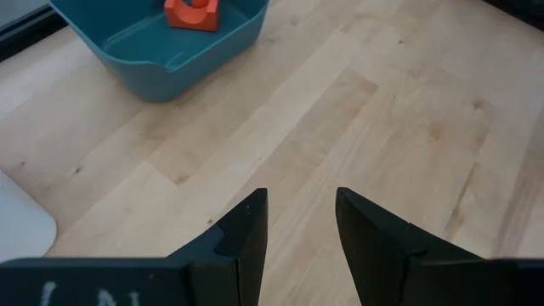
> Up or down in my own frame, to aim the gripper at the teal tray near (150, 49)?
up
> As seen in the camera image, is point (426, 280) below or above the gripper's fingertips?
below
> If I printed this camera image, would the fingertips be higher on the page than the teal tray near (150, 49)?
no
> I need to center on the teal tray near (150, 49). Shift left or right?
left
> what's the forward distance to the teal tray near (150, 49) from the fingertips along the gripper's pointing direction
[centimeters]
25.9 centimeters
